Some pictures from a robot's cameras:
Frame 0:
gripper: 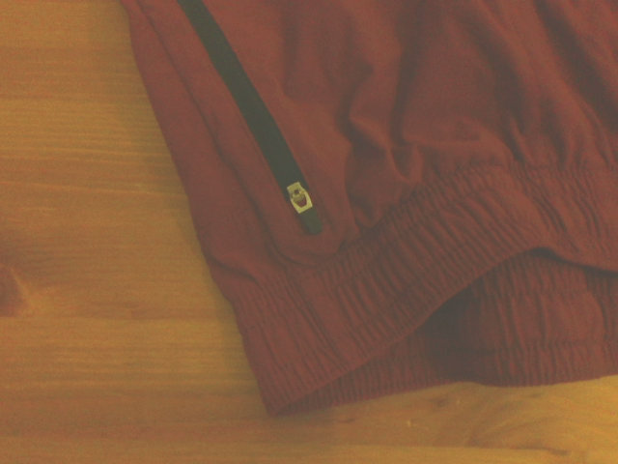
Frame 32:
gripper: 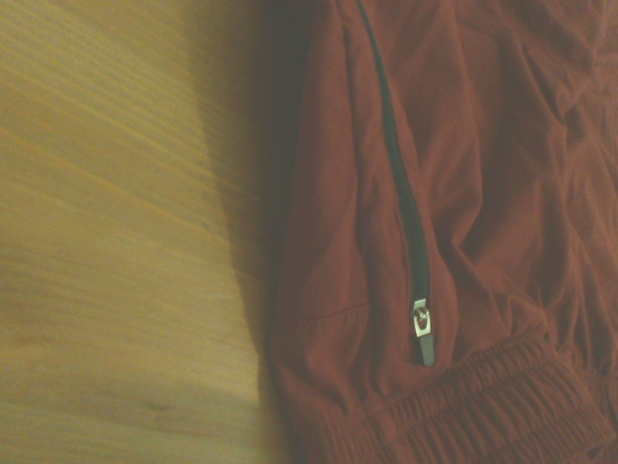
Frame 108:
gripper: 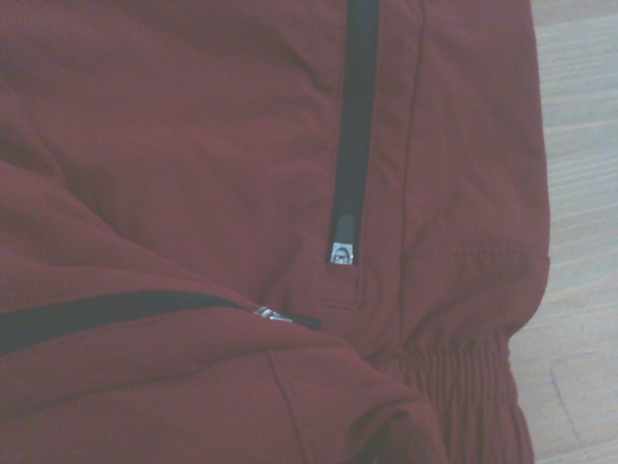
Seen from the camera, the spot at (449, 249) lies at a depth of 0.211 m.
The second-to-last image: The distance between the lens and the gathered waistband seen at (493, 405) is 0.195 m.
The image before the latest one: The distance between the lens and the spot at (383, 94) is 0.179 m.
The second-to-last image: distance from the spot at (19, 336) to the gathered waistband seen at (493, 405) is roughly 0.145 m
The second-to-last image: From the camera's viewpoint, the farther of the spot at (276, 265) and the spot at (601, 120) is the spot at (601, 120).
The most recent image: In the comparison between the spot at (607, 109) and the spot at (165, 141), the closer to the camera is the spot at (165, 141).
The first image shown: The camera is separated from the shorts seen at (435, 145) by 0.219 m.
